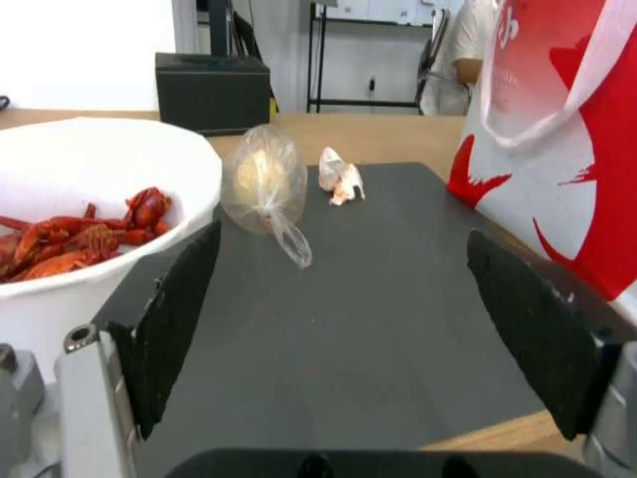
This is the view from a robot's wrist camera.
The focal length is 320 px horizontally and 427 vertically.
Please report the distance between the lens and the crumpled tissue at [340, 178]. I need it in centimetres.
About 47.8cm.

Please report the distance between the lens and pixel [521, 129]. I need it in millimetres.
I'd say 365mm.

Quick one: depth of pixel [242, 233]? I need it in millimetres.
Estimated at 392mm.

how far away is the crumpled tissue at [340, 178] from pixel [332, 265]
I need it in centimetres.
That's roughly 14.8cm.

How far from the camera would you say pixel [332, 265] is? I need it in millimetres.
Depth: 362mm.

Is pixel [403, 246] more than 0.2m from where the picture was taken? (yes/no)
Yes.

